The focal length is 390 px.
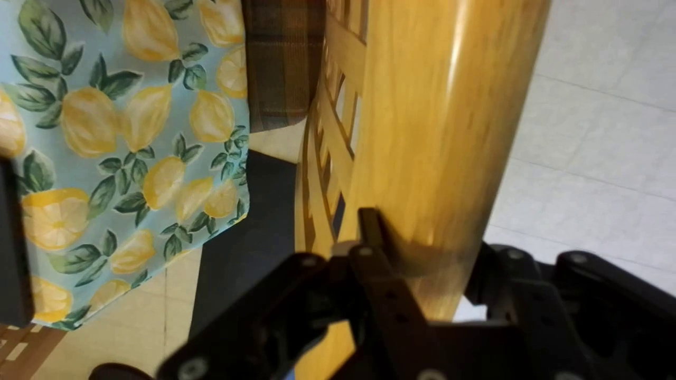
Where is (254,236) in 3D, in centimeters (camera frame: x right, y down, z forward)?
(-30.5, 16.6, 138.6)

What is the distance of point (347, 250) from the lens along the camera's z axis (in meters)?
0.133

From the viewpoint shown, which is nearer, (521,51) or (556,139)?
(521,51)

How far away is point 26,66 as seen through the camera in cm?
33.3

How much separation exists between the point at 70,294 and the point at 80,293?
1.2 centimetres

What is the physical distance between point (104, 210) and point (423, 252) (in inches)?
18.66

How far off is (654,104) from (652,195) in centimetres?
26.7

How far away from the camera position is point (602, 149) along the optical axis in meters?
1.058

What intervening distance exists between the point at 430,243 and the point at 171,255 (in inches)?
23.06

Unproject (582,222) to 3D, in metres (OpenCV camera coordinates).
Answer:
(0.733, 0.100, 1.171)

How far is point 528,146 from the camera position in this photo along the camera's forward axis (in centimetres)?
109.4

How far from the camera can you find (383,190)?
5.94 inches

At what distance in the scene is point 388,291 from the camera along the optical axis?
0.099m

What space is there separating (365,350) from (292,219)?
1.246 m

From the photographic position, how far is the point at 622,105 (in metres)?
0.998

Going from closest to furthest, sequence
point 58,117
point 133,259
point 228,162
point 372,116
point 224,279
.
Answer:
point 372,116
point 58,117
point 133,259
point 228,162
point 224,279

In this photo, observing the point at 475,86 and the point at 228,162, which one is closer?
the point at 475,86

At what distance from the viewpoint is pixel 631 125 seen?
3.334 ft

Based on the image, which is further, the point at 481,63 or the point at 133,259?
the point at 133,259

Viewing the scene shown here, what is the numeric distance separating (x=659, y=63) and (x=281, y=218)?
1124 mm

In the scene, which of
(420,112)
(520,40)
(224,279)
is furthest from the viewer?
(224,279)

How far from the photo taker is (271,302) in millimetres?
101

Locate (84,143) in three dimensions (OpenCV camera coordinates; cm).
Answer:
(-27.6, -5.0, 41.9)
